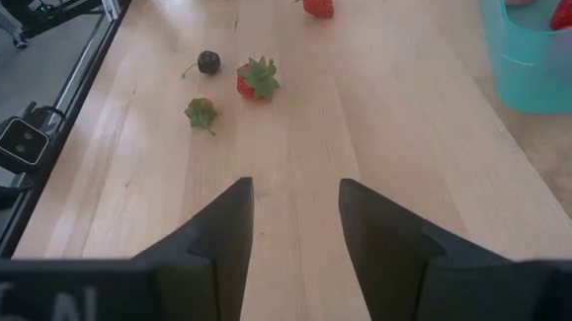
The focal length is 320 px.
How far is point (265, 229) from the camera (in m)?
0.215
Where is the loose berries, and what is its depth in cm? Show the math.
Position in the image: (255, 77)
Opposite edges: (237, 79), (275, 79)
Apparent size = 275 − 237 = 38 px
Actual size ≈ 3.3 cm
Depth = focal length × actual size / apparent size = 320 × 3.3 / 38 = 27.8 cm
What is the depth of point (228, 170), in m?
0.259
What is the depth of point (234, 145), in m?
0.273
